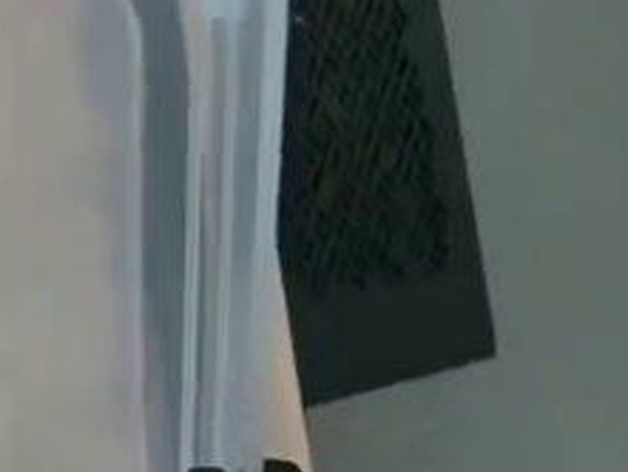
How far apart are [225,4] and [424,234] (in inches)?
16.11

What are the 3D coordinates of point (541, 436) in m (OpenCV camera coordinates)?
(0.308, 0.281, 1.347)

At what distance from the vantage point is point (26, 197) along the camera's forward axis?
0.256 m

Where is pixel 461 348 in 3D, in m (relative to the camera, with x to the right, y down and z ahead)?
(0.102, 0.082, 0.693)

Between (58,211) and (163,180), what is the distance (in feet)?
0.110

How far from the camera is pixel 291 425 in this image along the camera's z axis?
11.85 inches

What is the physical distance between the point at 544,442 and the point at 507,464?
6.8 centimetres

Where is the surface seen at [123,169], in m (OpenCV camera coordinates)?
(-0.056, -0.020, 0.270)

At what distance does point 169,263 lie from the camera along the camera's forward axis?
0.277 m

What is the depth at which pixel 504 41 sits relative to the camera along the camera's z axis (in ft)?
4.465

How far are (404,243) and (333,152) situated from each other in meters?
0.082

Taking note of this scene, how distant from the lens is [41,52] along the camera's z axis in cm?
25.9

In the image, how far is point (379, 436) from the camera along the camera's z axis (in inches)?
48.41

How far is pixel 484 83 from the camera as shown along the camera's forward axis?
4.391 ft

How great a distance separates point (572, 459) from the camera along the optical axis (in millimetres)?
1369

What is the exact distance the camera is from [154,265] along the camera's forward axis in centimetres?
27.4

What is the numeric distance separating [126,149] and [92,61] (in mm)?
27
